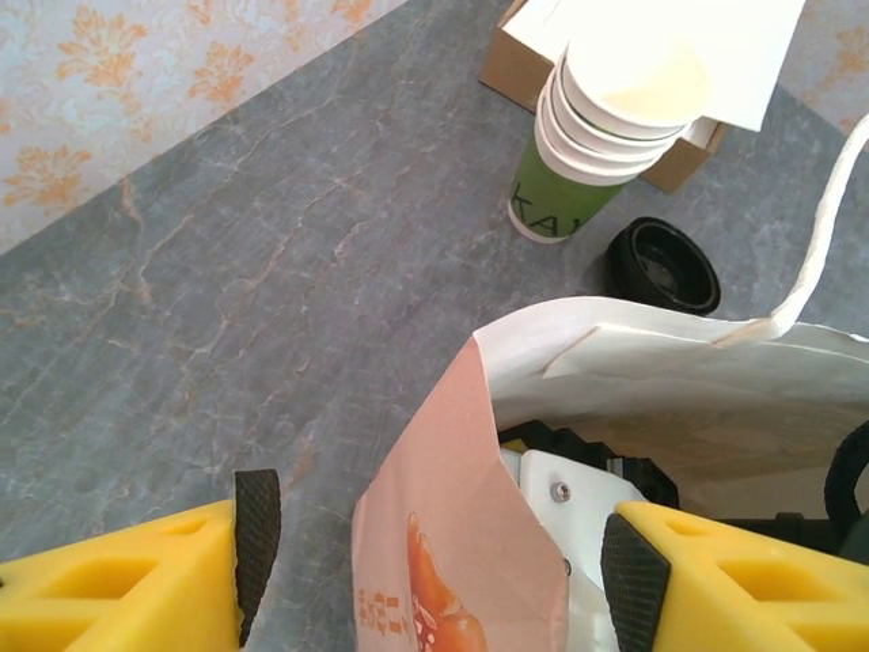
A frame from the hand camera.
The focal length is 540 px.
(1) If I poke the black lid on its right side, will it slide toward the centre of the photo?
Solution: Yes
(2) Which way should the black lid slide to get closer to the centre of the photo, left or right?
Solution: Left
